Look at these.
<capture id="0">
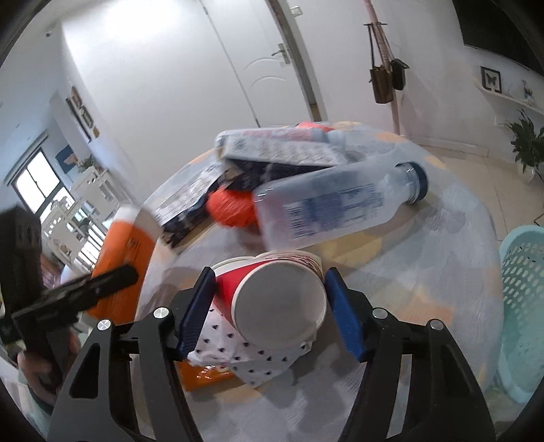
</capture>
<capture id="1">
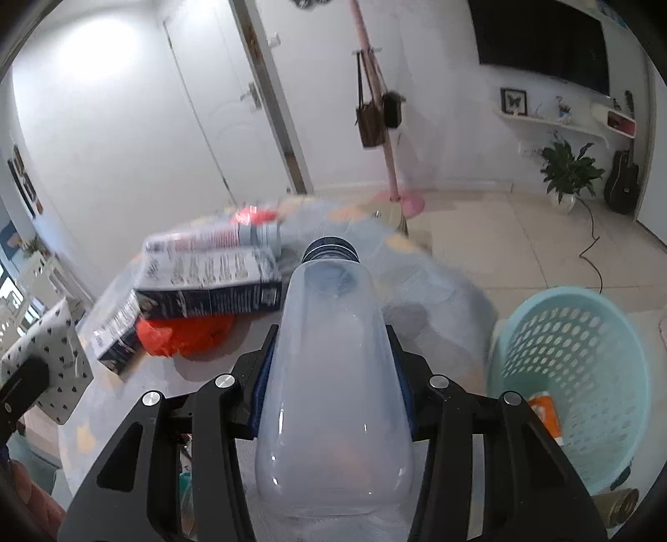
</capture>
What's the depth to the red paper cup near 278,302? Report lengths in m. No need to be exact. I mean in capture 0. The distance between the camera and the red paper cup near 278,302 comes out to 0.1 m.
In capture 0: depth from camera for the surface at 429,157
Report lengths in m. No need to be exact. The range from the camera to the surface at 429,157 is 0.2 m.
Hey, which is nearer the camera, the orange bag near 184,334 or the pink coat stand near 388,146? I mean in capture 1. Of the orange bag near 184,334 and the pink coat stand near 388,146, the shallower in depth is the orange bag.
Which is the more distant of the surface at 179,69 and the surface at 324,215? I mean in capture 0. Of the surface at 179,69 and the surface at 324,215, the more remote from the camera is the surface at 179,69.
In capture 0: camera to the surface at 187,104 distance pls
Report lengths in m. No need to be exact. The camera sees the surface at 187,104 at a depth of 1.6 m.
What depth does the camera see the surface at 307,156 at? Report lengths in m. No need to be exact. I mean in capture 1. The surface at 307,156 is at a depth of 1.8 m.
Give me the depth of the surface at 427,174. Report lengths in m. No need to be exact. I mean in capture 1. The range from the camera to the surface at 427,174 is 1.6 m.
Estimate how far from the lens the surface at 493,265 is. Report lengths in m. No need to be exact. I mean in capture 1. From where the picture was taken, the surface at 493,265 is about 1.1 m away.
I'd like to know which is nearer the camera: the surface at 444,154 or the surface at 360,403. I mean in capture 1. Comparing the surface at 444,154 with the surface at 360,403, the nearer to the camera is the surface at 360,403.
